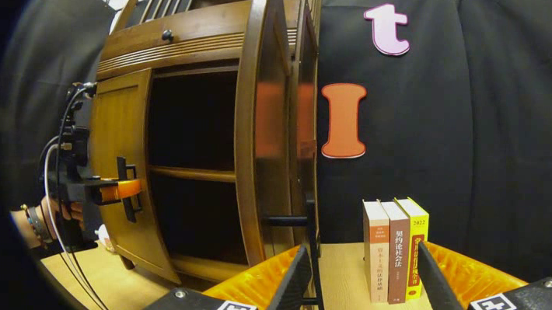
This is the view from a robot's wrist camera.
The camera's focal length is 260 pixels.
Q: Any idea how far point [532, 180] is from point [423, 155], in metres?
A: My estimate is 0.460 m.
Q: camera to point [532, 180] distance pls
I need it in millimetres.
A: About 490 mm.
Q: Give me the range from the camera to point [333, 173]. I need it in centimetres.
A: About 95.2 cm.
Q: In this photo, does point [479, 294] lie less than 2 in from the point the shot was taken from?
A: nope
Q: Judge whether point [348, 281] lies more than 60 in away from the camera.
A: nope
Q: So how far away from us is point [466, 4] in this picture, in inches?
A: Close to 28.7 in.
